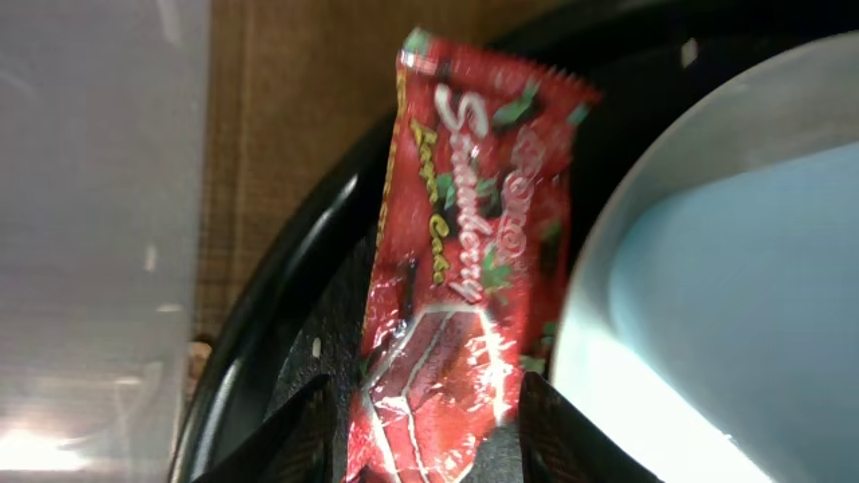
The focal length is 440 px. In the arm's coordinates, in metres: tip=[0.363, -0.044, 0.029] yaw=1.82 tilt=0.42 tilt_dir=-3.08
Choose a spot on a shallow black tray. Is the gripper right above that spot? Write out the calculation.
Shallow black tray: pixel (612, 39)
Spot straight below the gripper: (422, 377)
Offset right in the image: about 0.054 m
Offset up in the image: about 0.090 m
Image right, in the arm's axes = (cos(yaw), sin(yaw)) = (cos(1.82), sin(1.82)) = (-0.247, 0.969)
Image up, in the arm's axes = (-sin(yaw), cos(yaw)) = (-0.969, -0.247)
Move = offset right * image right + offset up * image up = 0.054 * (-0.247, 0.969) + 0.090 * (-0.969, -0.247) = (-0.101, 0.030) m
New position = tip + move = (0.363, -0.044) + (-0.101, 0.030) = (0.262, -0.014) m
Length of the move = sqrt((-0.101)^2 + 0.030^2) = 0.105 m
Lined up (within 0.02 m)? 0.105 >= 0.02, so no
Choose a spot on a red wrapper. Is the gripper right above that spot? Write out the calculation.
Red wrapper: pixel (470, 267)
Spot straight below the gripper: (422, 377)
Offset right in the image: about 0.012 m
Offset up in the image: about 0.027 m
Image right, in the arm's axes = (cos(yaw), sin(yaw)) = (cos(1.82), sin(1.82)) = (-0.247, 0.969)
Image up, in the arm's axes = (-sin(yaw), cos(yaw)) = (-0.969, -0.247)
Move = offset right * image right + offset up * image up = 0.012 * (-0.247, 0.969) + 0.027 * (-0.969, -0.247) = (-0.029, 0.005) m
New position = tip + move = (0.363, -0.044) + (-0.029, 0.005) = (0.334, -0.039) m
Length of the move = sqrt((-0.029)^2 + 0.005^2) = 0.029 m
Lined up (within 0.02 m)? 0.029 >= 0.02, so no
